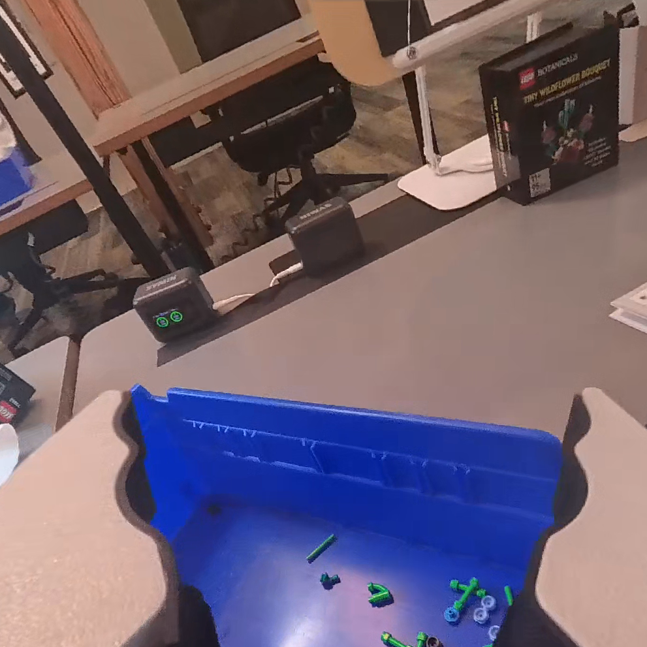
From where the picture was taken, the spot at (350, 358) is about 482 millimeters away.
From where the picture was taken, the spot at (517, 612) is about 69 millimeters away.
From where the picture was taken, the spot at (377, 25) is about 600 millimeters away.
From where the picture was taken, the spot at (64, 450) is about 101 millimeters away.
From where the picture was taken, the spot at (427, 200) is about 686 millimeters away.
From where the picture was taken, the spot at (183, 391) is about 340 millimeters away.
